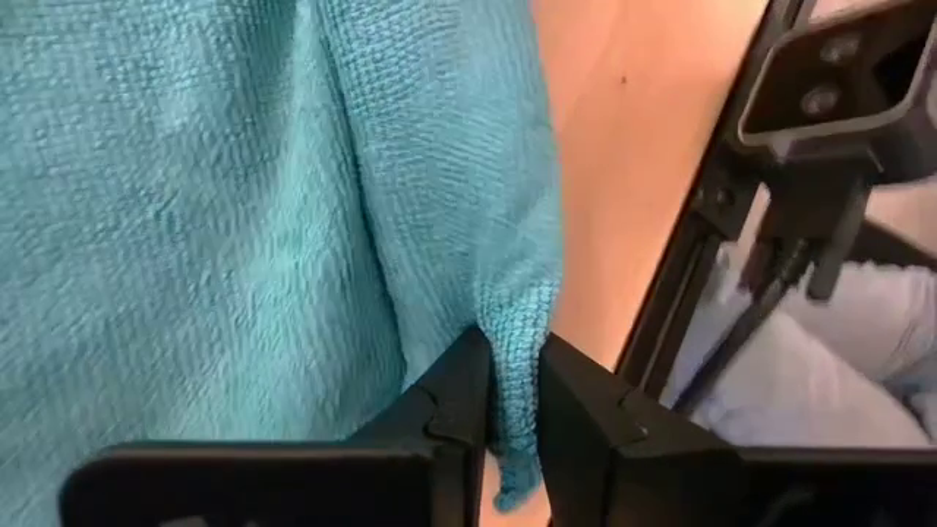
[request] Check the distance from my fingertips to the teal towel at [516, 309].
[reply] 18 mm
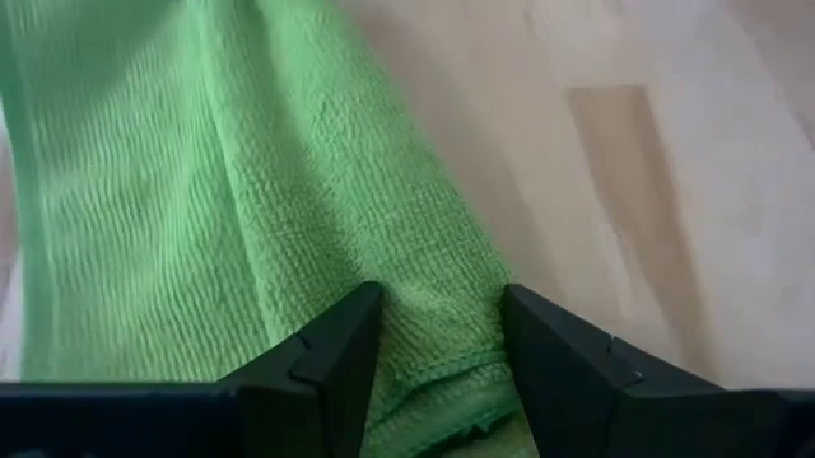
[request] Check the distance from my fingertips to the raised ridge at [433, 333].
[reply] 12 mm
